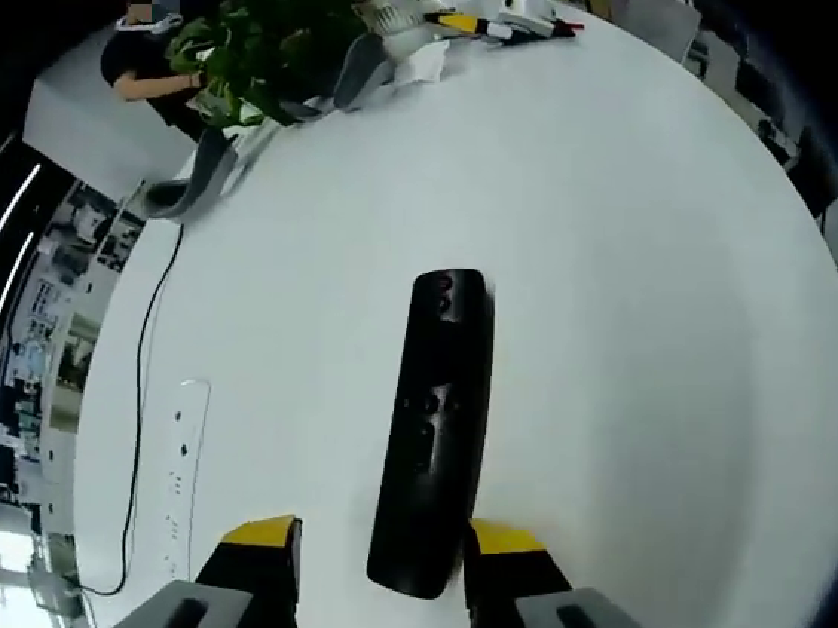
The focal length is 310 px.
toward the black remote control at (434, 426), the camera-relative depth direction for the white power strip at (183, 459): closer
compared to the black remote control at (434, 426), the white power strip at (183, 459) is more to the left in this shot.
